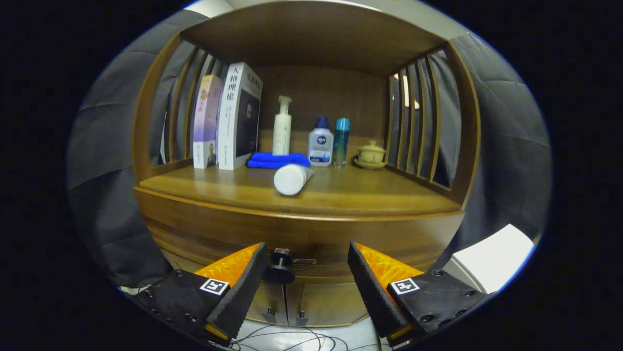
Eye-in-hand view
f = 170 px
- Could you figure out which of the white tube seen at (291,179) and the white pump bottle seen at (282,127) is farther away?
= white pump bottle
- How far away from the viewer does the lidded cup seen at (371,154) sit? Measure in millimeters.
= 388
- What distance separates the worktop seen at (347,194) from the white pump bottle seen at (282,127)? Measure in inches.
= 10
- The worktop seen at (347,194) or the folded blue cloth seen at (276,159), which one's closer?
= worktop
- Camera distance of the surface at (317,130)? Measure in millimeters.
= 369
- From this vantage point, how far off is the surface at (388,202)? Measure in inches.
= 8
